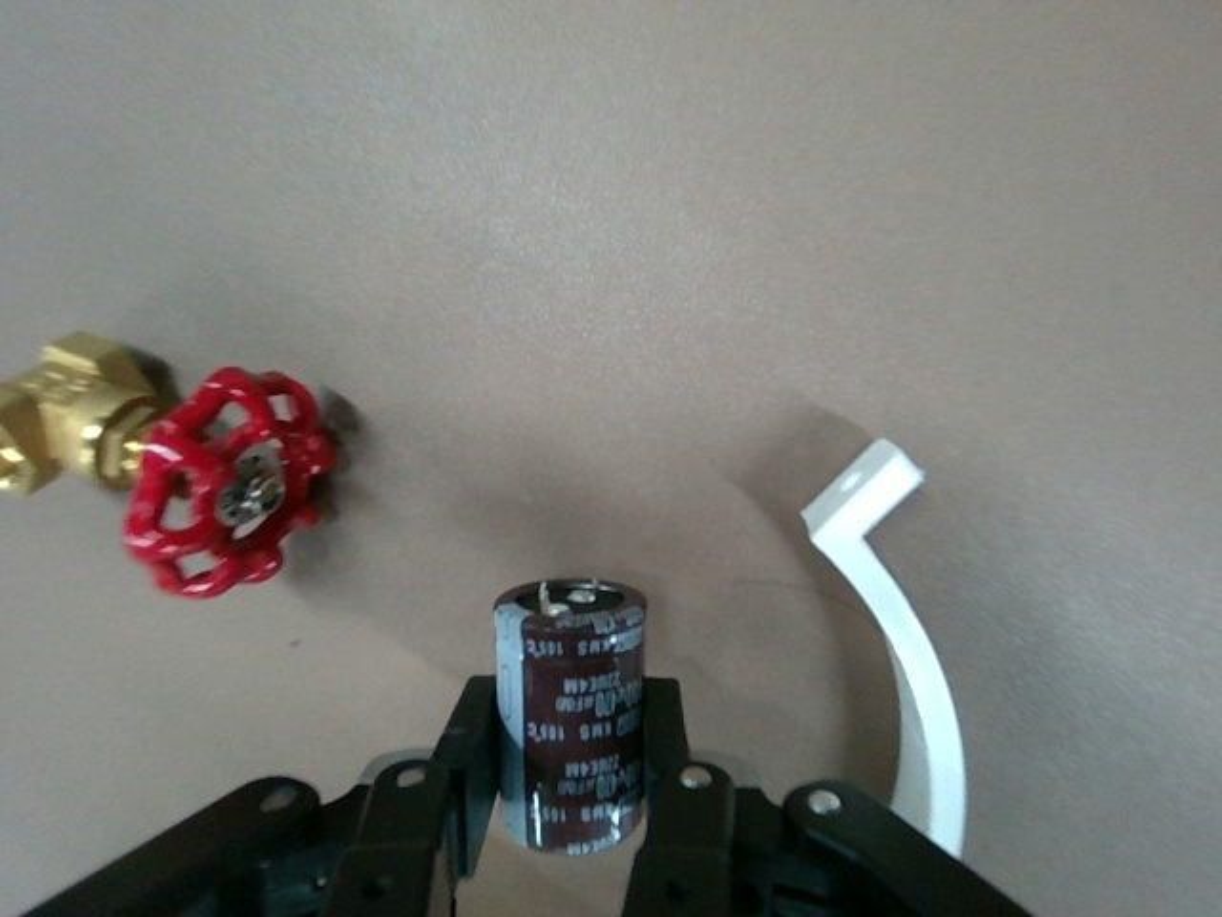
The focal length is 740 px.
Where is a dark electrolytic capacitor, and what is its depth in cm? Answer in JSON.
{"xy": [569, 635], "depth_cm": 13.5}
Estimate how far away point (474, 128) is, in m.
0.17
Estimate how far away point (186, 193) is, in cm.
18.0
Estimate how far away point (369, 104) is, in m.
0.17
